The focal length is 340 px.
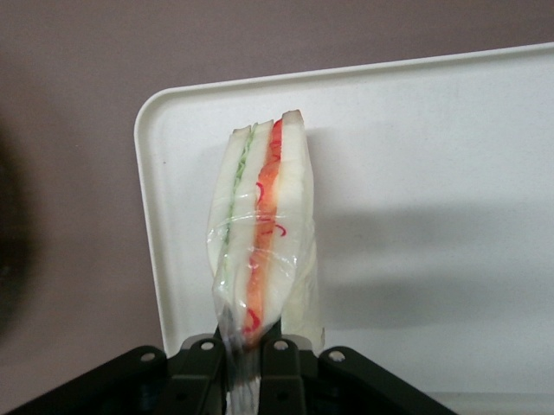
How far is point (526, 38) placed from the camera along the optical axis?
21.8cm

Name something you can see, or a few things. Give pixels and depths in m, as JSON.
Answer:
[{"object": "tray", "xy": [434, 172], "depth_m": 0.236}, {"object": "sandwich", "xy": [260, 251], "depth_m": 0.150}]

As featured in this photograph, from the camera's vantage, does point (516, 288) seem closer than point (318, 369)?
No

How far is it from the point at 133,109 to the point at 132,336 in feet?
0.632

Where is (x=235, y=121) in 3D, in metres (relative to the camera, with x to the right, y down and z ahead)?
(-0.032, -0.067, 0.250)

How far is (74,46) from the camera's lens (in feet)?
0.854

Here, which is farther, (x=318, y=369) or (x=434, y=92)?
(x=434, y=92)

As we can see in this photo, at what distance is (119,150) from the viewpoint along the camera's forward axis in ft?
0.879

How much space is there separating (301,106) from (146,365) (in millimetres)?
194

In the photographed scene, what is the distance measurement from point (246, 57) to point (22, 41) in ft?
0.596

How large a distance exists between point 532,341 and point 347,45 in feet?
0.828

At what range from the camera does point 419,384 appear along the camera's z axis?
261mm

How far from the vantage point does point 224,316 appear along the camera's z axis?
5.51 inches

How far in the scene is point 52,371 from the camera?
309 mm

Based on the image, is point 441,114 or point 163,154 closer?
point 441,114

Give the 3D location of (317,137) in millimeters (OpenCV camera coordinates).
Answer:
(28, -54, 244)

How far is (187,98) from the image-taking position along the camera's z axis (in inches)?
9.88

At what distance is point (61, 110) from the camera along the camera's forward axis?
27.0 cm
